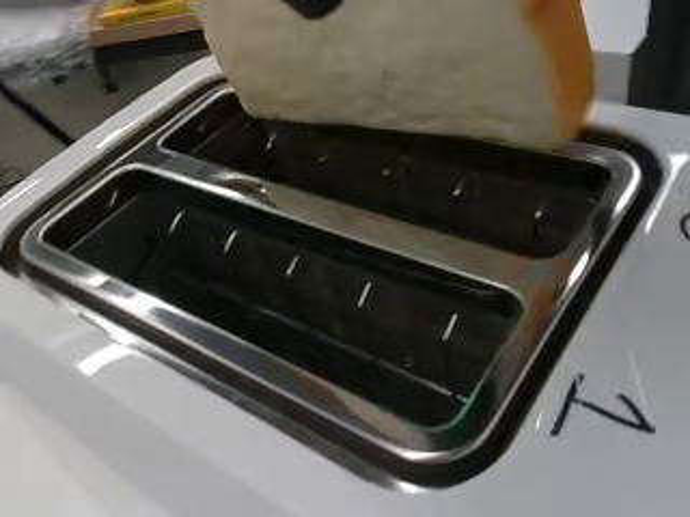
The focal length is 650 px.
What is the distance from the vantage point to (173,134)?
229 mm

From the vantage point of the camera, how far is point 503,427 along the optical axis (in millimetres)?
121

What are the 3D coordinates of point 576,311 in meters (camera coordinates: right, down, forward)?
(0.047, 0.011, 0.136)

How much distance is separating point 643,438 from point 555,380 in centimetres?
1.8

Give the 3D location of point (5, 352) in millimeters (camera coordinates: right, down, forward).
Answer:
(-88, 24, 169)

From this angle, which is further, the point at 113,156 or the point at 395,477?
the point at 113,156

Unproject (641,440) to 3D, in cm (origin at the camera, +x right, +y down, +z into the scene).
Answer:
(5.0, 3.1, 11.3)

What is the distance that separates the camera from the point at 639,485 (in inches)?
4.23

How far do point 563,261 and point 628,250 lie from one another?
0.01 m

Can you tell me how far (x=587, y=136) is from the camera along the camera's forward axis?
177mm

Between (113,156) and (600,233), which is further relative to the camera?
(113,156)

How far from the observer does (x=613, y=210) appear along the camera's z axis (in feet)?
0.50

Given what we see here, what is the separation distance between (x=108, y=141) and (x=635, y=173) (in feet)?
0.56

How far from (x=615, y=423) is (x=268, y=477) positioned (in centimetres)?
6.4

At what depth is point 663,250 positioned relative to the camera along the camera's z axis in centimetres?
14.2

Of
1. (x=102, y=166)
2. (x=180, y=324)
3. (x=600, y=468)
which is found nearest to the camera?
(x=600, y=468)

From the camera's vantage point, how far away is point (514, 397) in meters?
0.12

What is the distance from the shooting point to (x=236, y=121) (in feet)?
0.78

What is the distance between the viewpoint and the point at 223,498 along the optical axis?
127 mm

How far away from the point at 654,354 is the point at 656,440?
1.8cm

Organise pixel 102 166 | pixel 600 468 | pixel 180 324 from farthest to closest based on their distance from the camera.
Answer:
pixel 102 166 > pixel 180 324 > pixel 600 468

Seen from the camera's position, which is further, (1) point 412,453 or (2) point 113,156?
(2) point 113,156

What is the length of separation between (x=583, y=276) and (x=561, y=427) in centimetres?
3.8
